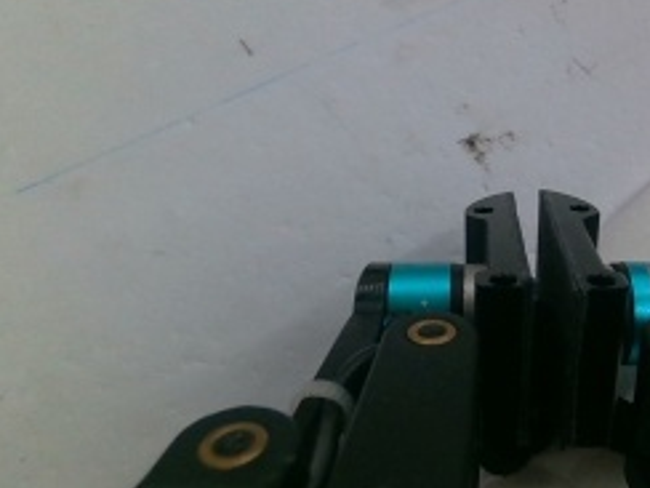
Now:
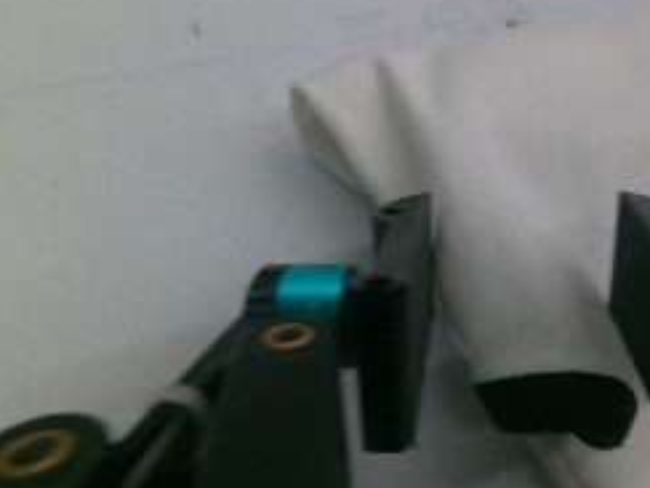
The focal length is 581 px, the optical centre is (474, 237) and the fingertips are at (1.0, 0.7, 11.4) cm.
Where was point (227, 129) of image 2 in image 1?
[311, 154]
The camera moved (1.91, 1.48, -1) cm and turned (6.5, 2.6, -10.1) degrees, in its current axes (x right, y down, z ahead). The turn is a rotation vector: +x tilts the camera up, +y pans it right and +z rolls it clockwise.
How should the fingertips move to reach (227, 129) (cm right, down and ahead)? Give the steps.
In image 1: (311, 154)
Lens distortion: small
Corrected for the turn = (311, 154) rotated by (-6.5, -2.6, 10.1) degrees = (296, 190)
Disparity in x = 296 - 227 = 69 px
Pixels from centre = 296 - 474 = -178 px
Depth = (focal length * move right - pixels from centre * move ahead) / disparity = (581 * 1.91 - (-178) * (-1)) / 69 = (1109.71 - 178) / 69 = 931.71 / 69 = 13.5 cm
Right of the camera = (x - centre x) * depth / focal length = (227 - 474) * 13.5 / 581 = -5.7 cm
Down from the camera = (y - centre y) * depth / focal length = (129 - 237) * 13.5 / 581 = -2.5 cm
Offset = (right, down, depth) - fingertips = (-5.7, -2.5, 13.5) - (1.0, 0.7, 11.4) = (-6.7, -3.2, 2.1) cm
Between the fingers? no
